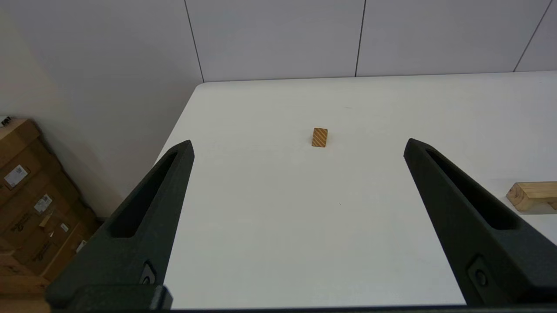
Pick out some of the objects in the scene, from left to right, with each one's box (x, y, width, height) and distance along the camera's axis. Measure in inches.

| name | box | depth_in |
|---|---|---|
| brown cardboard box | [0, 139, 55, 67] | 33.5 |
| brown cardboard box | [0, 119, 40, 49] | 32.8 |
| brown cardboard box | [0, 172, 79, 78] | 39.9 |
| brown cardboard box | [0, 229, 60, 47] | 37.0 |
| brown cardboard box | [0, 276, 50, 18] | 38.8 |
| brown cardboard box | [39, 210, 40, 36] | 40.4 |
| brown cardboard box | [41, 223, 50, 59] | 45.0 |
| brown cardboard box | [72, 200, 28, 34] | 46.0 |
| wooden block | [312, 128, 16, 19] | 20.2 |
| wooden block | [507, 182, 50, 29] | 14.8 |

